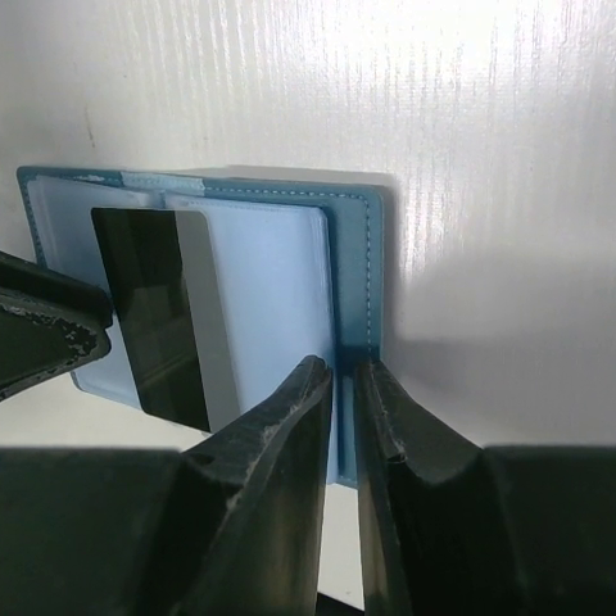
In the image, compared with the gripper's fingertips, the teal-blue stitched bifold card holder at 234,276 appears higher.
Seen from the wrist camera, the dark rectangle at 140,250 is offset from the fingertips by 7.1 cm to the left.
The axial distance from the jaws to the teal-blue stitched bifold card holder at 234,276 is 3.0 cm.
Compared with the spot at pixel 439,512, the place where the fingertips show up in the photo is higher.
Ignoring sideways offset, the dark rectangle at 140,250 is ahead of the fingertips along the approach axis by 4.5 cm.
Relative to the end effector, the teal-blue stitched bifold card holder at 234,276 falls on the left.
